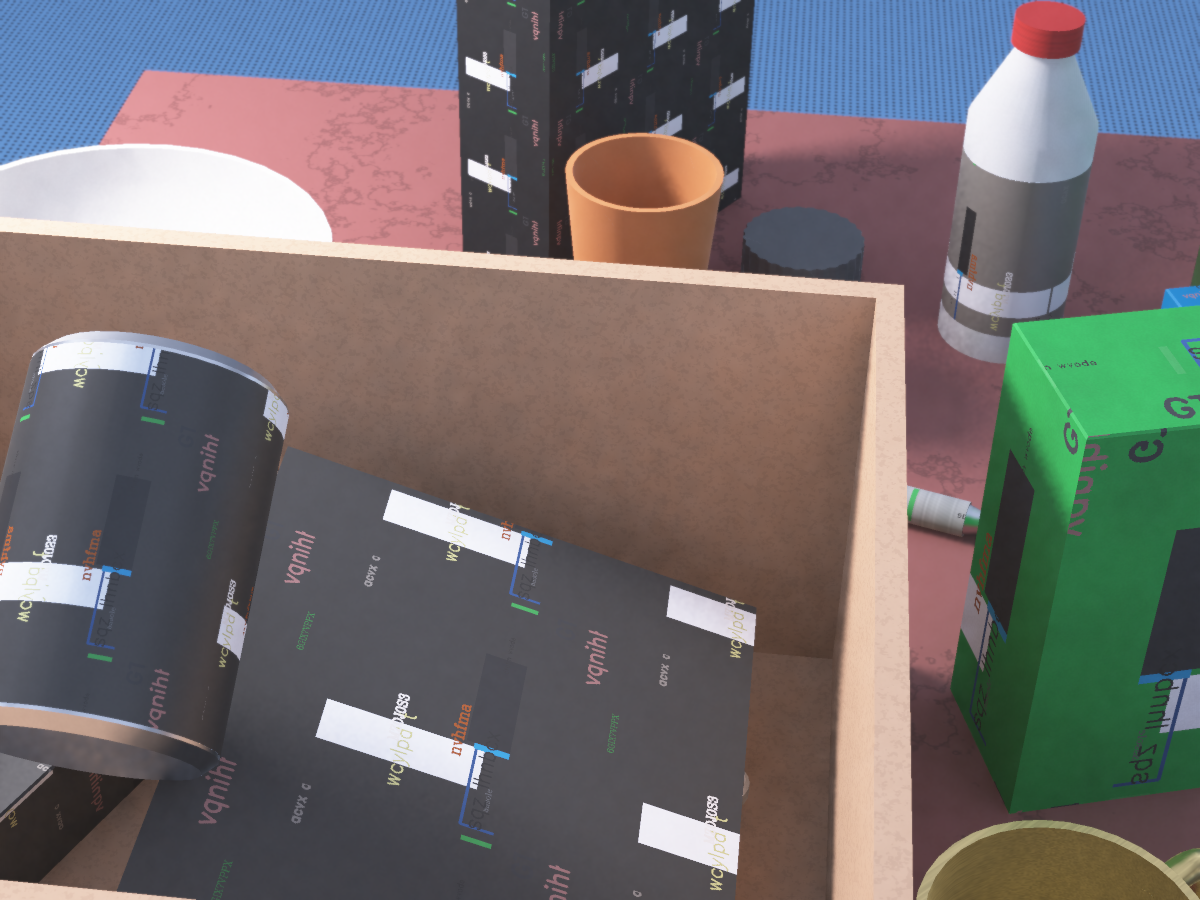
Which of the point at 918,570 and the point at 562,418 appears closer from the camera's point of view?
the point at 562,418

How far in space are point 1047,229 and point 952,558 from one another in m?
0.169

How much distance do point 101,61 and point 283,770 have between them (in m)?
2.058

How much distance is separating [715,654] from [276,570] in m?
0.152

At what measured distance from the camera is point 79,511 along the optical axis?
0.532 metres

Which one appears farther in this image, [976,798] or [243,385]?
[976,798]

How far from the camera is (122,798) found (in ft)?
2.364

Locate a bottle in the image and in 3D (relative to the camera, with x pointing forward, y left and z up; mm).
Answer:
(1020, 187), at (897, -186, 116)

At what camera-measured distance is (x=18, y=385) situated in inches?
29.51

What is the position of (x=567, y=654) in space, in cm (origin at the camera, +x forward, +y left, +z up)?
(66.7, 1.1, -6.7)

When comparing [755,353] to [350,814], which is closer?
[350,814]

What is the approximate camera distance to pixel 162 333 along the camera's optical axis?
0.728 metres

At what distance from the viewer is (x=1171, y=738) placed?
72.0 cm

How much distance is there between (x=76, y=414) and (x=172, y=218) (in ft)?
1.436

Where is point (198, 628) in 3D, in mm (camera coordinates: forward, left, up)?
(537, 106, -47)

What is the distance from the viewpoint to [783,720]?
76.0 centimetres

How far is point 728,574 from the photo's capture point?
767 millimetres

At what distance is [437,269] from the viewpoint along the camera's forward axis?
69.8 cm
